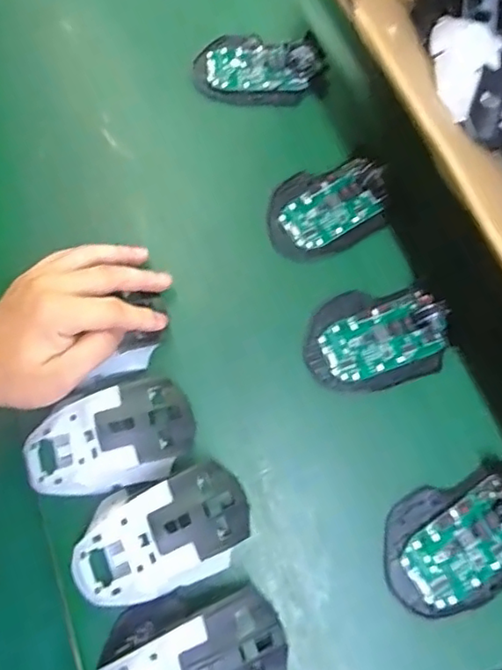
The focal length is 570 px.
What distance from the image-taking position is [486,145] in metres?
0.360

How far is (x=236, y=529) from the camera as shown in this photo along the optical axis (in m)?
0.383

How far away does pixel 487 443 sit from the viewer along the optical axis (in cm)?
42.8

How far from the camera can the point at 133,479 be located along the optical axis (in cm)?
38.8

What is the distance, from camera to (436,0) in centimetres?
42.4

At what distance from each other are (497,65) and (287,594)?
1.202ft

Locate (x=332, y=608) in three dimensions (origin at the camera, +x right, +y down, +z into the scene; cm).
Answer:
(5.1, 16.8, 39.4)

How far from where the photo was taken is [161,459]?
1.259 feet

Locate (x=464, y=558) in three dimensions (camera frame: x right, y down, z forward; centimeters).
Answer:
(13.8, 13.8, 39.9)

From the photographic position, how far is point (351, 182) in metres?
0.452

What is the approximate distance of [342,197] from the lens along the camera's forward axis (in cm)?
45.1

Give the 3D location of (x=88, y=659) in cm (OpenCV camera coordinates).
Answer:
(-10.7, 20.3, 39.8)

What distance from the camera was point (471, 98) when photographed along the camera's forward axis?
13.61 inches
